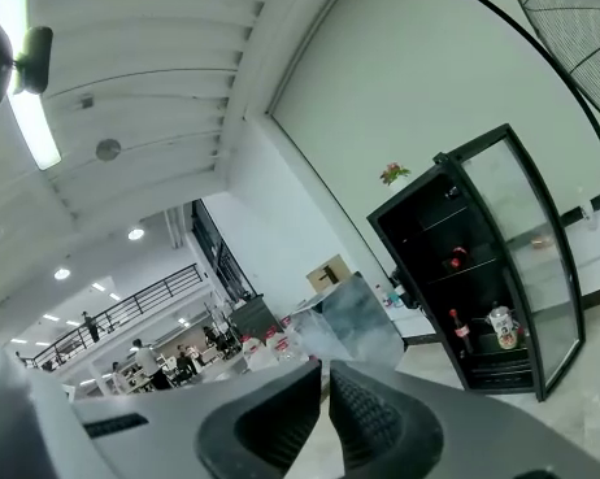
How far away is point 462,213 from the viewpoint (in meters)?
0.627

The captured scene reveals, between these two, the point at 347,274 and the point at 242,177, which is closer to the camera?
the point at 347,274

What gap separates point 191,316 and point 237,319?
522.2 centimetres

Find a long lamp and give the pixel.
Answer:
[34, 109]

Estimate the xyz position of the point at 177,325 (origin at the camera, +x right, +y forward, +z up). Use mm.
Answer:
(-4326, 5880, -2801)

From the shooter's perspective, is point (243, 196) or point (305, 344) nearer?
point (305, 344)

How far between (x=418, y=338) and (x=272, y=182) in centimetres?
195.6

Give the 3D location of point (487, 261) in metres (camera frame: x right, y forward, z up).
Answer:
(0.649, 0.499, -0.056)

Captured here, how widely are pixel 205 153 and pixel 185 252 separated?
19.406ft

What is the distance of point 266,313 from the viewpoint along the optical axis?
2.452 m

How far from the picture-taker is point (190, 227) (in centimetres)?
664.9

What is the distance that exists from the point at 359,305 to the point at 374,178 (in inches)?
37.78

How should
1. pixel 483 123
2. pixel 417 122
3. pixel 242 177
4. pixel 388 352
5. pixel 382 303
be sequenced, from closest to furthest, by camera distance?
pixel 483 123, pixel 417 122, pixel 388 352, pixel 382 303, pixel 242 177

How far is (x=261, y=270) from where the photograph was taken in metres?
2.894

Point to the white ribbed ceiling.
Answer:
(170,18)

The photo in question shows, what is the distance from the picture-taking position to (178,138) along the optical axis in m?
1.891

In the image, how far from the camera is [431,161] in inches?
40.28

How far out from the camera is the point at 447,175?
1.679ft

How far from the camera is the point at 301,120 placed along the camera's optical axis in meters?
1.678
